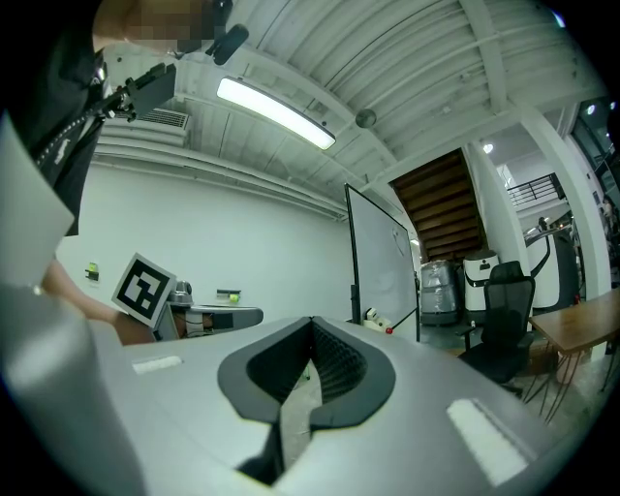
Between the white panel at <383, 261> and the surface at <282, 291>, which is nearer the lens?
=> the white panel at <383, 261>
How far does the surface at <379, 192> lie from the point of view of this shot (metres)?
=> 2.316 metres
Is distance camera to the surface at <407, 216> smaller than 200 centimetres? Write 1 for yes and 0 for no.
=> 0
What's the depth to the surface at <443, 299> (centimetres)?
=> 174.3 centimetres
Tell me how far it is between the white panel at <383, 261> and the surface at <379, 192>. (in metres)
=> 1.914 metres
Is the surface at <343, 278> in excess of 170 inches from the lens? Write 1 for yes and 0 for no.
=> 0
